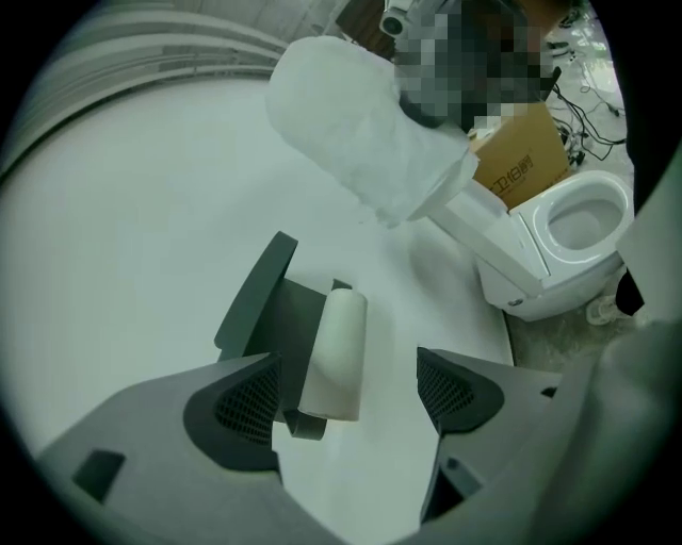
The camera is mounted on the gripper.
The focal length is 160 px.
**Checking: how far is the surface at (473, 276) from my camera right now? A rough figure will do.**
0.43 m

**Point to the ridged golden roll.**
no ridged golden roll in this image

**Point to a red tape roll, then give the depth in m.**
red tape roll not found

